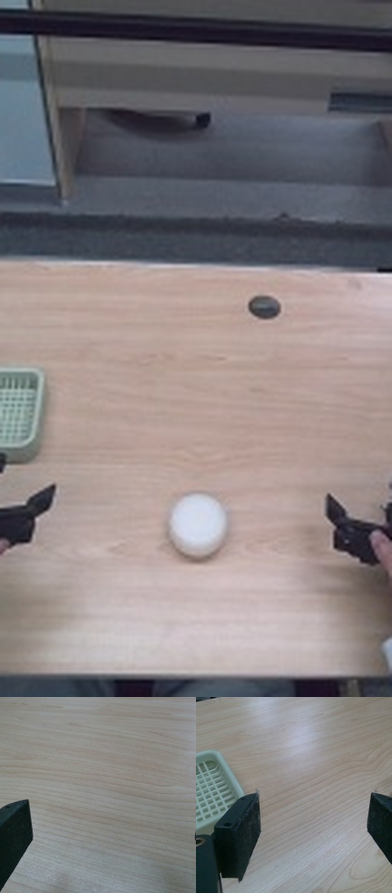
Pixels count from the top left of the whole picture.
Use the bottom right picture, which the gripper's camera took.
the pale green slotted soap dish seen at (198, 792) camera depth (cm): 22.1
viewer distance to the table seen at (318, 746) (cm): 31.3
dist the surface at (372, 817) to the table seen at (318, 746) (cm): 23.9
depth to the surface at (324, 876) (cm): 17.8
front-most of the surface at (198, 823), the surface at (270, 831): surface at (198, 823)
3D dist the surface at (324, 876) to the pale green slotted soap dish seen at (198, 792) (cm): 17.9
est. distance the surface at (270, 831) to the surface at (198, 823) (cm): 7.7
